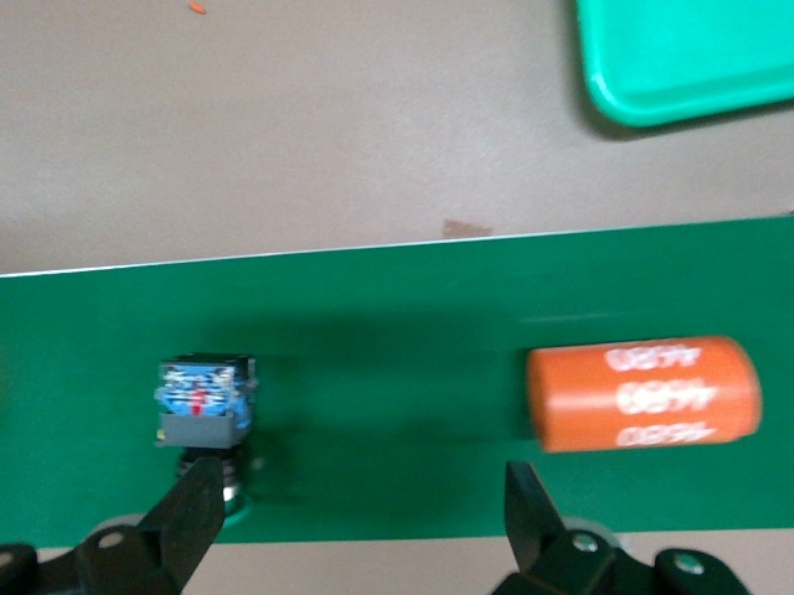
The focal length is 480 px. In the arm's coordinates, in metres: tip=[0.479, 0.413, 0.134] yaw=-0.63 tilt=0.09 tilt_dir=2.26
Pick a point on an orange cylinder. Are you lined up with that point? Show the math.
Orange cylinder: pixel (668, 391)
Spot straight below the gripper: (389, 407)
Offset right in the picture ≈ 0.114 m
Offset up in the picture ≈ 0.020 m
Picture right, in the arm's axes = (cos(yaw), sin(yaw)) = (cos(-0.63), sin(-0.63)) = (0.808, -0.589)
Picture up, in the arm's axes = (-sin(yaw), cos(yaw)) = (0.589, 0.808)
Move = offset right × picture right + offset up × picture up = 0.114 × (0.808, -0.589) + 0.020 × (0.589, 0.808) = (0.104, -0.051) m
Goal = tip + move = (0.479, 0.413) + (0.104, -0.051) = (0.583, 0.362) m
Distance to move = √(0.104² + (-0.051)²) = 0.116 m
Lined up (within 0.02 m)? 0.116 ≥ 0.02, so no
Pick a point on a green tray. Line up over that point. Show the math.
Green tray: pixel (665, 61)
Spot straight below the gripper: (389, 407)
Offset right in the picture ≈ 0.154 m
Offset up in the picture ≈ 0.181 m
Picture right, in the arm's axes = (cos(yaw), sin(yaw)) = (cos(-0.63), sin(-0.63)) = (0.808, -0.589)
Picture up, in the arm's axes = (-sin(yaw), cos(yaw)) = (0.589, 0.808)
Move = offset right × picture right + offset up × picture up = 0.154 × (0.808, -0.589) + 0.181 × (0.589, 0.808) = (0.231, 0.056) m
Goal = tip + move = (0.479, 0.413) + (0.231, 0.056) = (0.710, 0.469) m
Distance to move = √(0.231² + 0.056²) = 0.238 m
Lined up before the move (within 0.02 m)? 0.238 ≥ 0.02, so no
